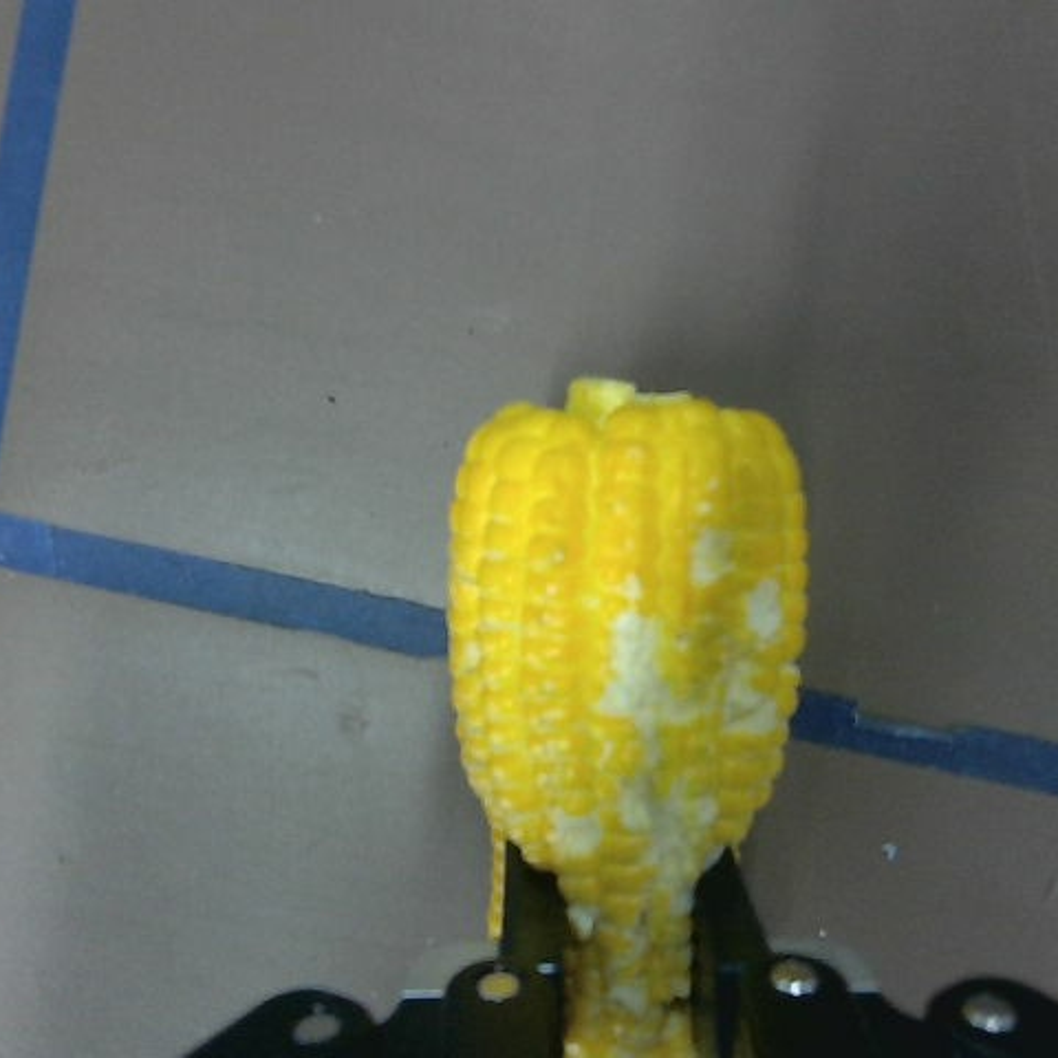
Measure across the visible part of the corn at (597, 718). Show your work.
Physical size ≈ 4.4 cm
Edge pixels: (458, 714), (786, 725)
Size in pixels = √((786 − 458)² + (725 − 714)²) = 328 px
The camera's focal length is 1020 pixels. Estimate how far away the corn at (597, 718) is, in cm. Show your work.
Distance from the camera = focal length × physical size ÷ size in pixels = 1020 × 4.4 ÷ 328 = 13.7 cm
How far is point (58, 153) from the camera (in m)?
0.192
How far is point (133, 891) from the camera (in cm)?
19.9
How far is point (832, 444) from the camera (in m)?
0.194
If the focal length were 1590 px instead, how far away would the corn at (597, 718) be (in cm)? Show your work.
Distance from the camera = focal length × physical size ÷ size in pixels = 1590 × 4.4 ÷ 328 = 21.3 cm
